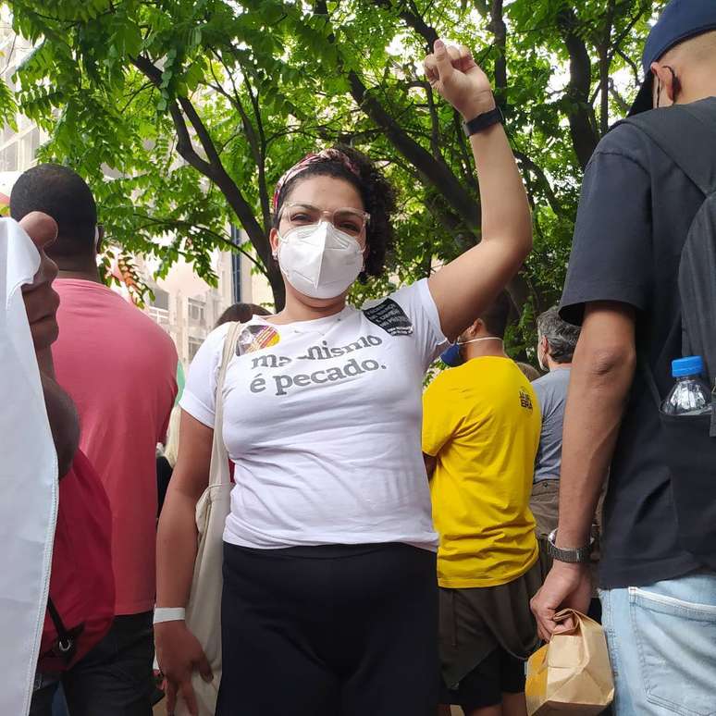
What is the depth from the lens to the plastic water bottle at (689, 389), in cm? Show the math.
Edge pixels: (687, 355), (686, 416)
True size parallel to the image plane ≈ 11.2 cm
Size in the image = √((687 - 686)² + (416 - 355)²) = 61 px
Focal length ≈ 830 px
Distance = focal length · true size / size in the image = 830 · 11.2 / 61 = 152.4 cm
